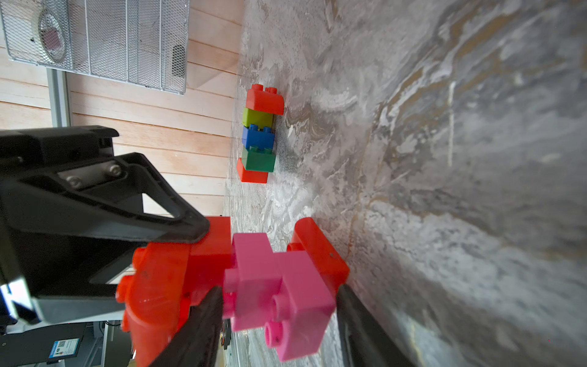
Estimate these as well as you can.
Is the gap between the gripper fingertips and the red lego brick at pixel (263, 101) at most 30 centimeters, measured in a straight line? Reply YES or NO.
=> YES
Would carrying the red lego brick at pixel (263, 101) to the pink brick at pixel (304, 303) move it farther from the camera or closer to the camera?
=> closer
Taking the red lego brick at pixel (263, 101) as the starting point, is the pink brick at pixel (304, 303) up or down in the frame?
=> down
